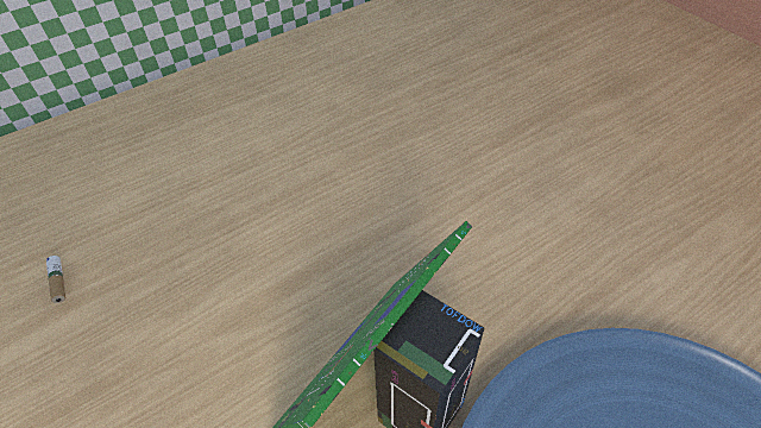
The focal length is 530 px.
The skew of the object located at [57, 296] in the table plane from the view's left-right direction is 63 degrees.
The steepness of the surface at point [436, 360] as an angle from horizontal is 0 degrees.
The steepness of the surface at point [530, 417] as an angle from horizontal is 14 degrees.
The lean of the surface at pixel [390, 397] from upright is 0 degrees.
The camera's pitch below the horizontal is 50 degrees.
